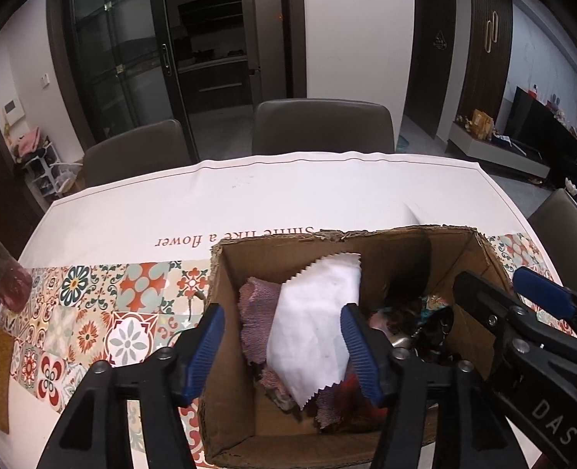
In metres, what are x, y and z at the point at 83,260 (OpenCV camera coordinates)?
(-0.425, 0.046, 0.355)

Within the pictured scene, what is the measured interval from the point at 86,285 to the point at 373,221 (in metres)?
0.542

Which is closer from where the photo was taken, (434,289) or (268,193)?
(434,289)

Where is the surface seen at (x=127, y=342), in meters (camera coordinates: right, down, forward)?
(-0.228, 0.150, 0.253)

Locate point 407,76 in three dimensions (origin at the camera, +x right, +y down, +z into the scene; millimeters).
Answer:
(692, -926, 1026)

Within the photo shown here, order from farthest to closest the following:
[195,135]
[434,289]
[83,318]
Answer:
[195,135]
[83,318]
[434,289]

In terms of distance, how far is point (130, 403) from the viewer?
0.637 ft

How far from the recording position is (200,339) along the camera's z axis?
0.273 feet

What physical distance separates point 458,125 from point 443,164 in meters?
2.098

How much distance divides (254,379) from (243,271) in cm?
12.7

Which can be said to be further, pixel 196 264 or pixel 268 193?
pixel 268 193

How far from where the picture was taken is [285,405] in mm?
177

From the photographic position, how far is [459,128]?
1797mm

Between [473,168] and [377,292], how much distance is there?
0.638 metres

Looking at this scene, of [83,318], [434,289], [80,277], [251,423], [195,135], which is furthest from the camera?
[195,135]

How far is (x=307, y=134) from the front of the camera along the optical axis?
56.6 cm

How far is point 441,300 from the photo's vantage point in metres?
0.174

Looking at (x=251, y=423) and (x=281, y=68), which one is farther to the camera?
(x=281, y=68)

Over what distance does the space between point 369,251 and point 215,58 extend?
11.458 feet

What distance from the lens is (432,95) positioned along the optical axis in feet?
7.199

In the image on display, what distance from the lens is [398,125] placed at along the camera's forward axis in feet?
4.216

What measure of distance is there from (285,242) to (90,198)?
0.673m

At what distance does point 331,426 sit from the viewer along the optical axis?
0.578 feet
